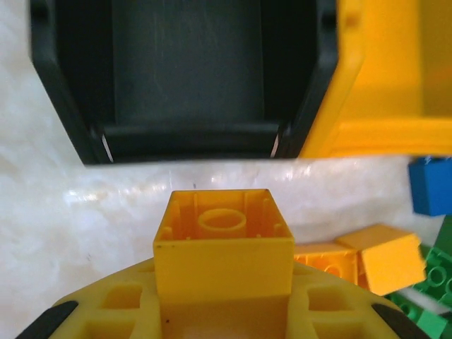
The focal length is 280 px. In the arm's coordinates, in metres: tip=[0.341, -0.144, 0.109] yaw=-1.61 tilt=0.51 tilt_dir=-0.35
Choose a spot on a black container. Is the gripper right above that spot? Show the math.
Black container: pixel (186, 70)
Where the gripper would land: (223, 273)
Offset right in the picture ~ -0.010 m
Offset up in the picture ~ 0.103 m
Picture right, in the arm's axes = (cos(yaw), sin(yaw)) = (cos(-1.61), sin(-1.61)) = (-0.039, -0.999)
Picture up, in the arm's axes = (-sin(yaw), cos(yaw)) = (0.999, -0.039)
Move = offset right * picture right + offset up * picture up = -0.010 * (-0.039, -0.999) + 0.103 * (0.999, -0.039) = (0.103, 0.006) m
Goal = tip + move = (0.341, -0.144) + (0.103, 0.006) = (0.444, -0.138) m
Length of the move = sqrt(0.103**2 + 0.006**2) = 0.103 m
Lined up (within 0.02 m)? 0.103 >= 0.02, so no
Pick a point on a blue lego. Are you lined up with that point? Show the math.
Blue lego: pixel (431, 186)
Where the gripper would land: (223, 273)
Offset right in the picture ~ 0.161 m
Offset up in the picture ~ 0.027 m
Picture right, in the arm's axes = (cos(yaw), sin(yaw)) = (cos(-1.61), sin(-1.61)) = (-0.039, -0.999)
Picture up, in the arm's axes = (-sin(yaw), cos(yaw)) = (0.999, -0.039)
Move = offset right * picture right + offset up * picture up = 0.161 * (-0.039, -0.999) + 0.027 * (0.999, -0.039) = (0.021, -0.162) m
Goal = tip + move = (0.341, -0.144) + (0.021, -0.162) = (0.362, -0.306) m
Length of the move = sqrt(0.021**2 + (-0.162)**2) = 0.163 m
Lined up (within 0.02 m)? 0.163 >= 0.02, so no
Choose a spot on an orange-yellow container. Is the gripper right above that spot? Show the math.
Orange-yellow container: pixel (395, 78)
Where the gripper would land: (223, 273)
Offset right in the picture ~ 0.142 m
Offset up in the picture ~ 0.106 m
Picture right, in the arm's axes = (cos(yaw), sin(yaw)) = (cos(-1.61), sin(-1.61)) = (-0.039, -0.999)
Picture up, in the arm's axes = (-sin(yaw), cos(yaw)) = (0.999, -0.039)
Move = offset right * picture right + offset up * picture up = 0.142 * (-0.039, -0.999) + 0.106 * (0.999, -0.039) = (0.100, -0.146) m
Goal = tip + move = (0.341, -0.144) + (0.100, -0.146) = (0.441, -0.290) m
Length of the move = sqrt(0.100**2 + (-0.146)**2) = 0.177 m
Lined up (within 0.02 m)? 0.177 >= 0.02, so no
